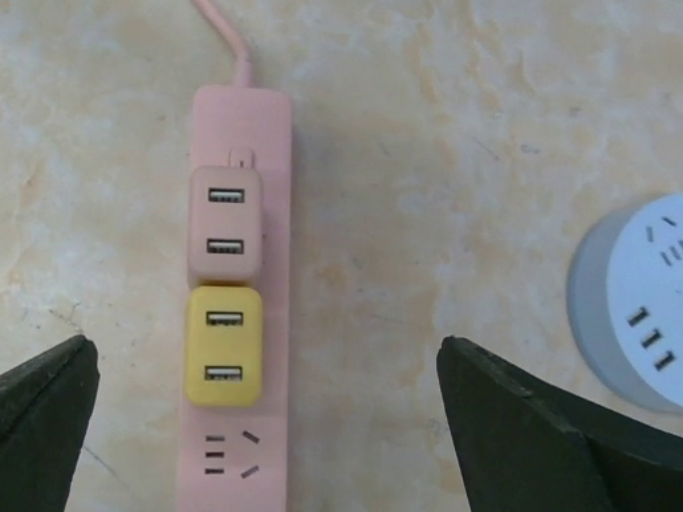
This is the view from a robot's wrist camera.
What's the distance from my viewpoint to the point at column 104, row 195?
Options: 46.5cm | 25.5cm | 14.0cm
25.5cm
How much deeper does the point at column 596, row 25 sit in the image than the point at column 621, row 337?
Options: 13.6cm | 6.7cm | 3.3cm | 1.6cm
6.7cm
In this image, which is closer: the point at column 474, row 322 or the point at column 259, row 261?
Options: the point at column 474, row 322 | the point at column 259, row 261
the point at column 259, row 261
i need the depth for the point at column 162, row 267
Options: 48.5cm | 25.7cm
25.7cm
